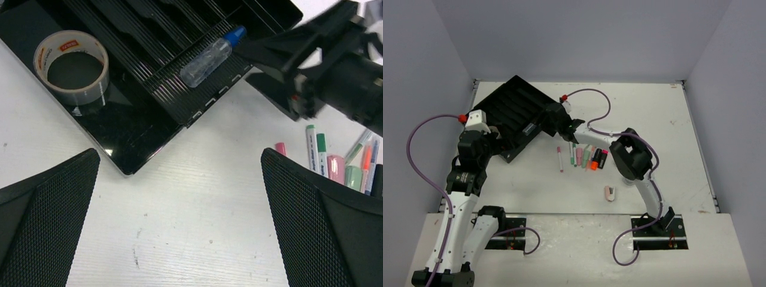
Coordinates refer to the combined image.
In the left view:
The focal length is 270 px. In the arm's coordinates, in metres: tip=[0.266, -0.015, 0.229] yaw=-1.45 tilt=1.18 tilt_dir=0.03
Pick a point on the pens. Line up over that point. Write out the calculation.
Pens: at (335, 167)
Where the gripper would land: (145, 193)
Offset right in the picture ~ 0.285 m
Offset up in the picture ~ 0.041 m
Picture right, in the arm's axes = (cos(yaw), sin(yaw)) = (cos(-1.45), sin(-1.45)) = (0.121, -0.993)
Picture up, in the arm's axes = (-sin(yaw), cos(yaw)) = (0.993, 0.121)
Move = offset right * picture right + offset up * picture up = 0.285 * (0.121, -0.993) + 0.041 * (0.993, 0.121) = (0.075, -0.278) m
Goal = tip + move = (0.266, -0.015) + (0.075, -0.278) = (0.341, -0.293) m
Length of the move = sqrt(0.075**2 + (-0.278)**2) = 0.288 m
Lined up before moving (within 0.02 m)? 0.288 >= 0.02, so no
